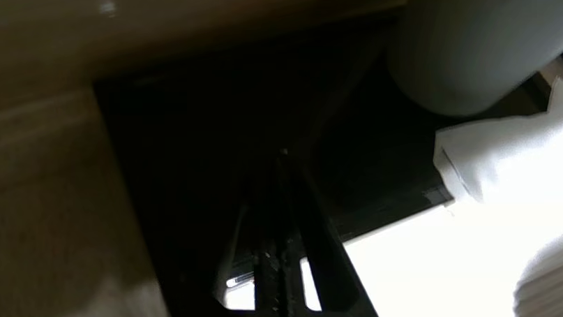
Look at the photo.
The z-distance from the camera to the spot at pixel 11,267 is 0.211 metres.
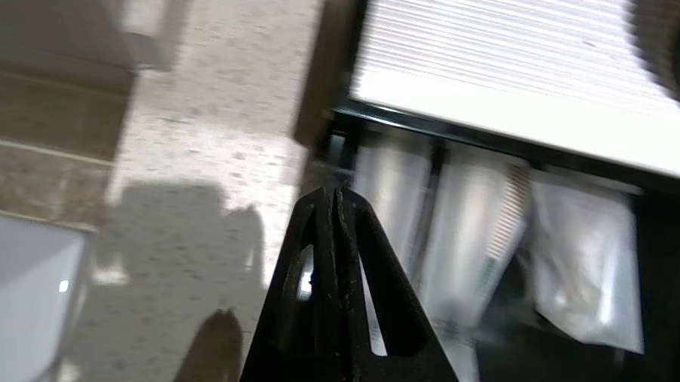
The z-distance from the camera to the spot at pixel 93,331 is 0.228 metres.
